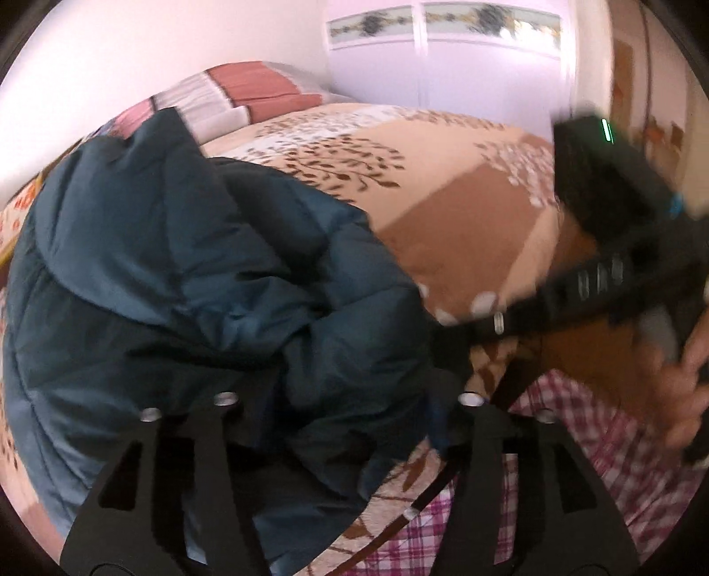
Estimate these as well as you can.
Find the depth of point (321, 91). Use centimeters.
115.3 cm
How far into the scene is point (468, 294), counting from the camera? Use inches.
8.5 in
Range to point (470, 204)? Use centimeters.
31.9 cm
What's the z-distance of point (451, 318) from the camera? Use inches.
7.9 in
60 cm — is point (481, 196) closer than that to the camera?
yep
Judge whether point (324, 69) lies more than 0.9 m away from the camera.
yep
